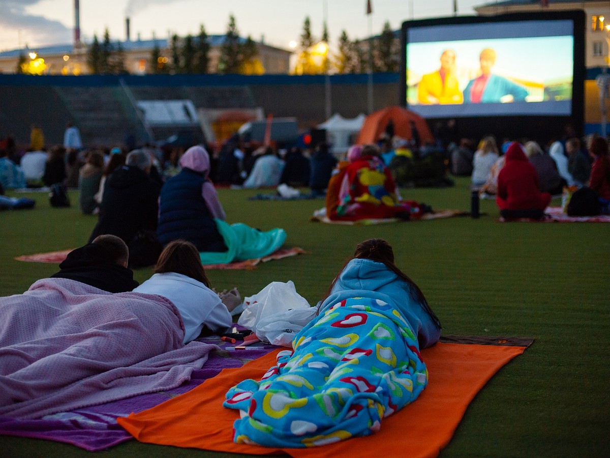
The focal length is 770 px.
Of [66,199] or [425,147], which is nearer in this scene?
[66,199]

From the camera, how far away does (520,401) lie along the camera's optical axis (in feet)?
10.7

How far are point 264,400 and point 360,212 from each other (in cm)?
821

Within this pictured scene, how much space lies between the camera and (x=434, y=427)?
9.53ft

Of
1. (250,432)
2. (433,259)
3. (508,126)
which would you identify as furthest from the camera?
(508,126)

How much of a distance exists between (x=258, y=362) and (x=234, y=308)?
1.39 metres

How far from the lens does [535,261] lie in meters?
7.18

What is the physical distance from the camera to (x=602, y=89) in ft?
60.5

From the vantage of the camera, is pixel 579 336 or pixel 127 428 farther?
pixel 579 336

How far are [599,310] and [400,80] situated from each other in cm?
2281

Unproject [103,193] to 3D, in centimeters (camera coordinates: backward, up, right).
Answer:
(-748, 34, -195)

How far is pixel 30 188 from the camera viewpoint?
63.6 ft

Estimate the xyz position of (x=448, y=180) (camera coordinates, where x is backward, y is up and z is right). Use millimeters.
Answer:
(-18422, 1160, 3433)

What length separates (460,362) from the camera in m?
3.81

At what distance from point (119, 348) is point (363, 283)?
3.92 feet

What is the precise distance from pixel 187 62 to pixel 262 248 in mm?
59080

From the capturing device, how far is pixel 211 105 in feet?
130

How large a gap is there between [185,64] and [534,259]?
5993 centimetres

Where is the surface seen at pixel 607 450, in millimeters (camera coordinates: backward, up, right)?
(-2705, -777, 1063)

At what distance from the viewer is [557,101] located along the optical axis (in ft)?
83.6

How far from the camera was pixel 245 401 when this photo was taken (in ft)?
10.1

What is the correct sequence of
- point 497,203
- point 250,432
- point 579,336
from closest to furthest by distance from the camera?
point 250,432 → point 579,336 → point 497,203

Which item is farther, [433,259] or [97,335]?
[433,259]
